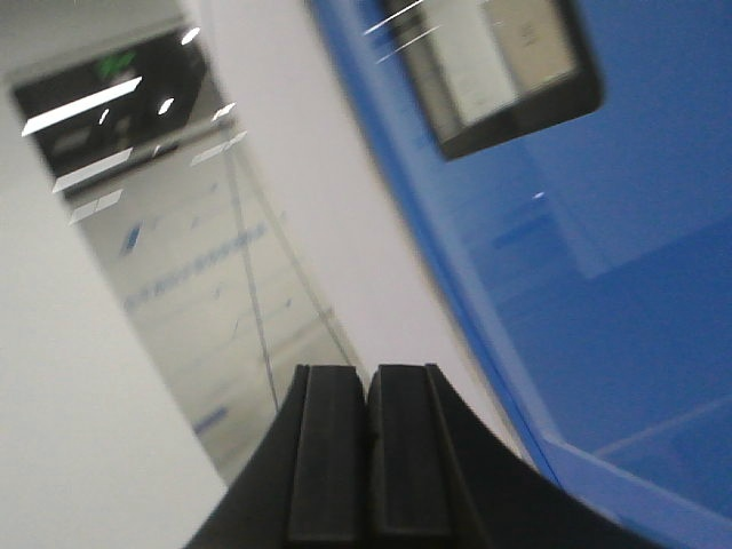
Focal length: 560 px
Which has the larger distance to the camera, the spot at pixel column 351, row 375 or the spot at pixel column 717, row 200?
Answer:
the spot at pixel column 717, row 200
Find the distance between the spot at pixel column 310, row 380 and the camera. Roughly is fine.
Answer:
about 10cm
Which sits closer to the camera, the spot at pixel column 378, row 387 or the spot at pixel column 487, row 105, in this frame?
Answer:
the spot at pixel column 378, row 387
